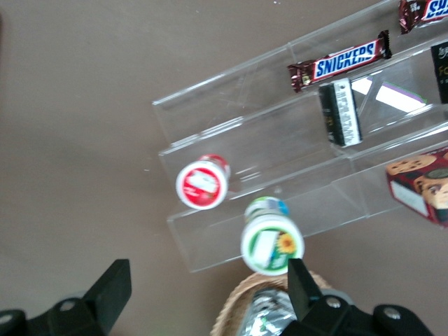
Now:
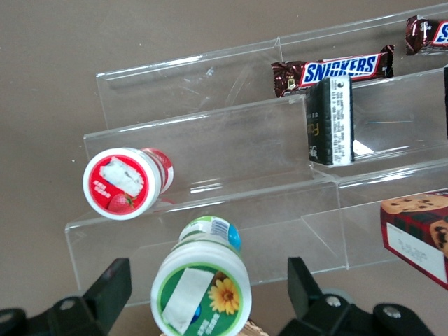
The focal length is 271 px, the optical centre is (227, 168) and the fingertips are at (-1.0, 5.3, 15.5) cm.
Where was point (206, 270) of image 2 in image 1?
[272, 231]
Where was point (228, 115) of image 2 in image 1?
[261, 118]
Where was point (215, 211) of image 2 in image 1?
[266, 192]
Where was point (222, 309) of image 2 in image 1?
[285, 251]
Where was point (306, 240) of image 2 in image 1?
[335, 202]
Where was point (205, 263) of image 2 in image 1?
[271, 227]
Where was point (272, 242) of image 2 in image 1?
[310, 207]
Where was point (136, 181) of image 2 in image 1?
[211, 183]
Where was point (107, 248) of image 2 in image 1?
[198, 228]
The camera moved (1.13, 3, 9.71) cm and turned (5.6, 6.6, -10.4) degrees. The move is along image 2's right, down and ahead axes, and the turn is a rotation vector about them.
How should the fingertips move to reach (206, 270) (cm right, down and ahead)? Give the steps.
Match in image 1: (272, 231)
Lens distortion: small
Corrected for the turn = (272, 231) rotated by (-5.6, -6.6, 10.4) degrees = (227, 263)
Shift in x = 227 − 206 = 21 px
Pixels from centre = 227 − 227 = 0 px
Depth = (focal length × move right − pixels from centre × move ahead) / shift = (271 × 1.13 − 0 × 9.71) / 21 = (306.23 − 0) / 21 = 306.23 / 21 = 14.6 cm
Right of the camera = (x − centre x) × depth / focal length = (206 − 227) × 14.6 / 271 = -1.1 cm
Down from the camera = (y − centre y) × depth / focal length = (270 − 168) × 14.6 / 271 = 5.5 cm
From the fingertips = (right, down, depth) − fingertips = (-1.1, 5.5, 14.6) − (-1.0, 5.3, 15.5) = (-0.1, 0.2, -0.9) cm
If I closed now, would that point be between the fingertips? yes
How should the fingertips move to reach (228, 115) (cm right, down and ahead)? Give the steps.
Match in image 1: (261, 118)
Lens distortion: small
Corrected for the turn = (261, 118) rotated by (-5.6, -6.6, 10.4) degrees = (235, 149)
Shift in y = 149 − 115 = 34 px
Pixels from centre = 149 − 168 = -19 px
Depth = (focal length × move down − pixels from centre × move ahead) / shift = (271 × 3 − (-19) × 9.71) / 34 = (813 − (-184.49)) / 34 = 997.49 / 34 = 29.3 cm
Right of the camera = (x − centre x) × depth / focal length = (228 − 227) × 29.3 / 271 = 0.1 cm
Down from the camera = (y − centre y) × depth / focal length = (115 − 168) × 29.3 / 271 = -5.7 cm
From the fingertips = (right, down, depth) − fingertips = (0.1, -5.7, 29.3) − (-1.0, 5.3, 15.5) = (1.1, -11.0, 13.8) cm
If I closed now, would that point be between the fingertips? no
